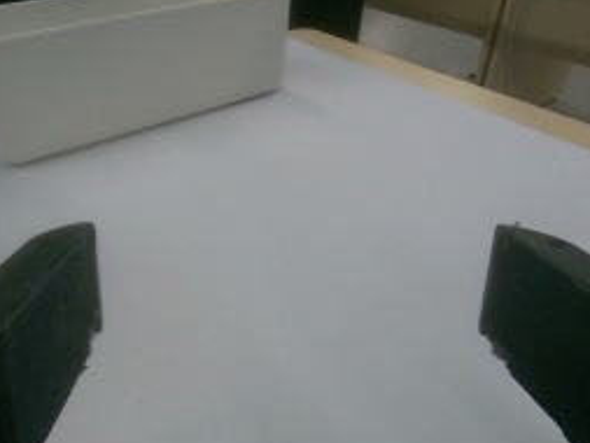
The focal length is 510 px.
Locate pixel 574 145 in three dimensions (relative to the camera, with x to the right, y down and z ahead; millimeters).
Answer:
(213, -58, 409)

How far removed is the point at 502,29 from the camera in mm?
1641

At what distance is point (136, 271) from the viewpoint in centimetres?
27.3

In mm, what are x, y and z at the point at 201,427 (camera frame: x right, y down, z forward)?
(-38, 84, 203)

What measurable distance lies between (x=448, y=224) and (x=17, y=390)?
0.288 meters

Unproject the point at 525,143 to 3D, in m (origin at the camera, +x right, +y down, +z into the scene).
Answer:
(0.178, -0.061, 0.411)

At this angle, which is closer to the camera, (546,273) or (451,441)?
(546,273)

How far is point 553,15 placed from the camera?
148.5cm

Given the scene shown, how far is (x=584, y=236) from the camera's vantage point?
317mm

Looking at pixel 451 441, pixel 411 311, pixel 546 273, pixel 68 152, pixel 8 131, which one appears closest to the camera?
pixel 546 273

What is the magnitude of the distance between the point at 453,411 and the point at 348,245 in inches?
4.38

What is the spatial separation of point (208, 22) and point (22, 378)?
37.1 centimetres

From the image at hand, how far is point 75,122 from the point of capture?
0.362m

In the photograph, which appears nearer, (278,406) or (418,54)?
(278,406)

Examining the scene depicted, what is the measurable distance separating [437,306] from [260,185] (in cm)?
14.5

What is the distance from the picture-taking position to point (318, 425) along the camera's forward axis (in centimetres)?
20.7

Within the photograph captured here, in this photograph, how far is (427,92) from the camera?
19.28 inches

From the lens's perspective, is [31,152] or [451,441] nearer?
[451,441]

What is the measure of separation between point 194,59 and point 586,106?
6.631 feet

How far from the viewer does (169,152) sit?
0.379 meters

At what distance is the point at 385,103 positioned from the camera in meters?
0.464

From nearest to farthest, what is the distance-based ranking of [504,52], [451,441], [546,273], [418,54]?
[546,273] → [451,441] → [504,52] → [418,54]

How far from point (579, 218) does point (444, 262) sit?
0.340ft
